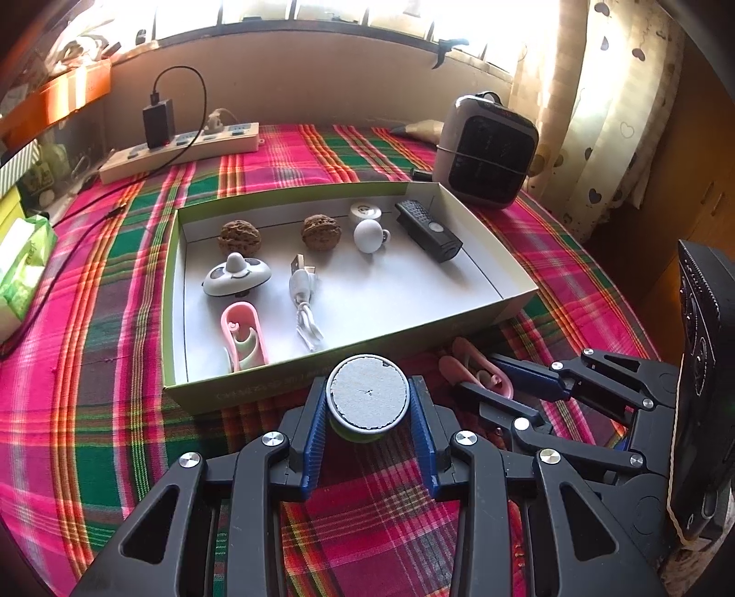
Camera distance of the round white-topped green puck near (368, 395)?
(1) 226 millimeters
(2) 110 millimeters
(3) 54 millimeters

(2)

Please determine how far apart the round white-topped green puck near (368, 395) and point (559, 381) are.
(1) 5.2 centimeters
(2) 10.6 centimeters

(2)

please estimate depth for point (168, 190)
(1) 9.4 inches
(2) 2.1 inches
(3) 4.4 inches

(1)

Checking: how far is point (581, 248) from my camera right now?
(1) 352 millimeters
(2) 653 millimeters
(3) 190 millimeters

(1)

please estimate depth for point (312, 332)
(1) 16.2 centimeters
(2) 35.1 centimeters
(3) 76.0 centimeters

(1)

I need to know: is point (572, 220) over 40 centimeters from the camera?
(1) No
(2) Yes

(2)

